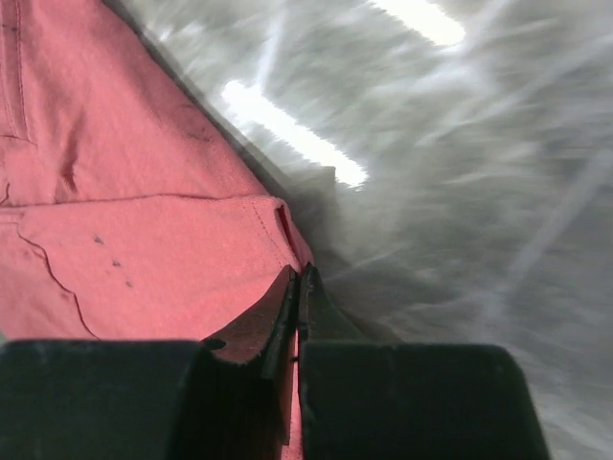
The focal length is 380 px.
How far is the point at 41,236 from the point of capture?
8.61 inches

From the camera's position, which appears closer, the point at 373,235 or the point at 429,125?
the point at 429,125

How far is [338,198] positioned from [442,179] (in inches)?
1.46

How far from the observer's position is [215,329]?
188mm

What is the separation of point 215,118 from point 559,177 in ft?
0.395

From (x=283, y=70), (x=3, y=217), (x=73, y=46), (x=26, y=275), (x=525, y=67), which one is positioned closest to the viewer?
(x=525, y=67)

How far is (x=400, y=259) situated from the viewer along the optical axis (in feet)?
0.451

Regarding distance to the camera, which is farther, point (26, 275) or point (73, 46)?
point (26, 275)

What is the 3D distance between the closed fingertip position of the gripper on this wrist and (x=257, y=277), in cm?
2.3

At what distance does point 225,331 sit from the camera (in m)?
0.085

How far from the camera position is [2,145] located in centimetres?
20.0

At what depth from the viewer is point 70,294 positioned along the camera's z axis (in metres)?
0.236

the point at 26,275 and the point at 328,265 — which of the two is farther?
the point at 26,275

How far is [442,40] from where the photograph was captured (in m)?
0.107

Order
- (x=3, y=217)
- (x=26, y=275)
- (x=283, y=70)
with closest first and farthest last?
(x=283, y=70)
(x=3, y=217)
(x=26, y=275)

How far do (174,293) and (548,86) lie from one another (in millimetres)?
176

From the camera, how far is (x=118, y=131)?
6.34 inches

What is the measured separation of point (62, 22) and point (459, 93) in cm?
15.5

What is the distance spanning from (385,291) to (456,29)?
0.091 m

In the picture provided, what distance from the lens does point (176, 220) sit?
0.166 meters

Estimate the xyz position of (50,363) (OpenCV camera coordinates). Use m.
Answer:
(-0.023, 0.012, 0.033)

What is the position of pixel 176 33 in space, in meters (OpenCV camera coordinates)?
(-0.052, -0.074, 0.142)

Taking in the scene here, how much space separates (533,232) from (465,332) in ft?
0.146

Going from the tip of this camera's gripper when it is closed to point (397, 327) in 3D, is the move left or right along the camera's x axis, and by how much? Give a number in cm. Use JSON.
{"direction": "right", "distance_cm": 3.9}

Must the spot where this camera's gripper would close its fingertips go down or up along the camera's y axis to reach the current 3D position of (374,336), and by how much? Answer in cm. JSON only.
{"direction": "down", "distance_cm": 2.7}

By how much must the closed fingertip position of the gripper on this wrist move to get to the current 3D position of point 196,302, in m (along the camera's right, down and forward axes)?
(-0.053, 0.018, 0.036)

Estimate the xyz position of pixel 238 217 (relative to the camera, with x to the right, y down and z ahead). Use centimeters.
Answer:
(-3.0, -0.4, 15.0)
